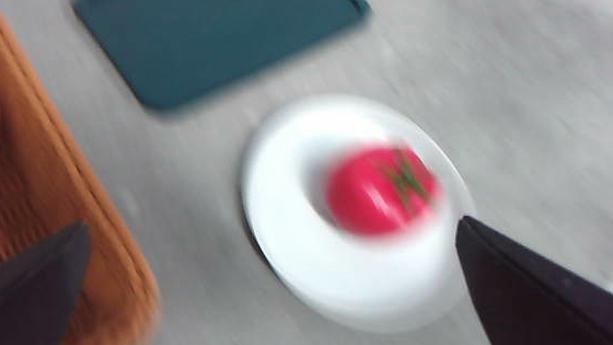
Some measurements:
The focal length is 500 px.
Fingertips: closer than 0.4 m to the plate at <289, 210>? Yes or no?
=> yes
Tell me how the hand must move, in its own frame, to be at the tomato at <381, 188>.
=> 0.075 m to the right; 0.104 m down; 0.208 m forward
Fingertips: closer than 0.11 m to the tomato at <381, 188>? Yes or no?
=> no
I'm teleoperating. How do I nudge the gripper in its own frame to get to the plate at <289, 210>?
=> 0.010 m to the right; 0.138 m down; 0.234 m forward
